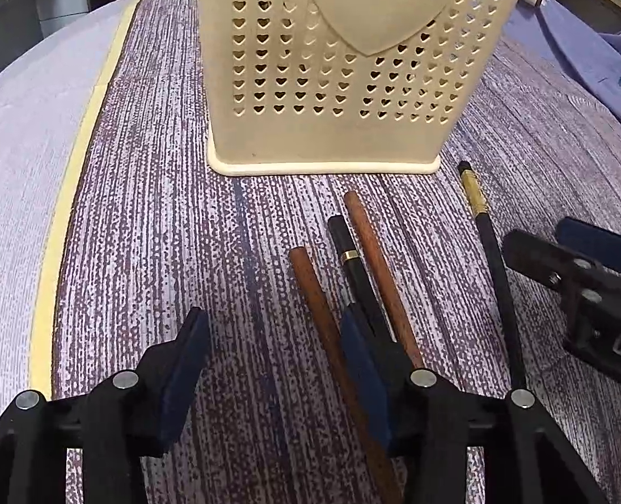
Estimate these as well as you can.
Distance of the point at (50,151) from the lens? [centimeters] -> roughly 16.1 centimetres
Report the depth value at the point at (263,138). [centimeters] -> roughly 15.6 centimetres
Depth reading at the point at (297,154)? [centimeters] -> roughly 16.8 centimetres
At what distance from the camera does the point at (256,280) appear? [centimeters] -> roughly 14.1 centimetres
How far back from the lens is the point at (266,227)? [centimeters] -> roughly 15.6 centimetres
Any idea how far the point at (60,256) is from the point at (297,154)? [centimeters] -> roughly 12.6 centimetres
Estimate the camera's range to the point at (446,252). [centimeters] -> roughly 16.2 centimetres
Tell me how far into the scene the point at (60,256) sits, measured from the camera. [centimeters] -> roughly 13.0 centimetres
